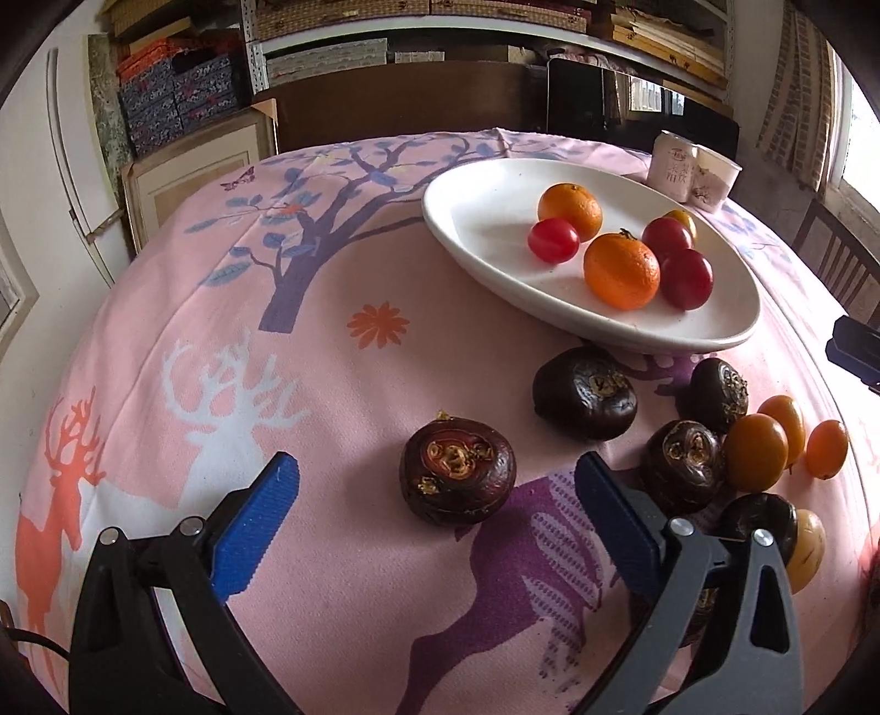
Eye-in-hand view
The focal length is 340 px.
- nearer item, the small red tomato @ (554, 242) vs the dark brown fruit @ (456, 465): The dark brown fruit
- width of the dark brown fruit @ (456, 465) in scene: 1.6 inches
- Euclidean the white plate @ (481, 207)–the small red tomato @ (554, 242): 3.3 inches
